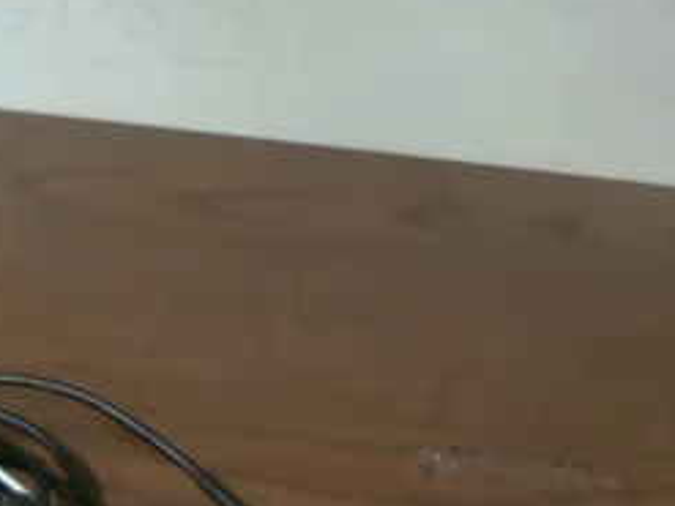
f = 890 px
Q1. Which one is less deep in the scene, pixel 599,283 or pixel 28,124?
A1. I'd say pixel 599,283.

Q2. Could you tell me how far apart pixel 599,283 and pixel 189,490 really are in cm?
A2. They're about 26.1 cm apart.

Q3. I need to know which is nearer the camera, pixel 189,490 or pixel 618,214.
A3. Pixel 189,490.

Q4. What is the Euclidean distance between pixel 236,255 and pixel 206,288 in cm?
A4. approx 3.6 cm

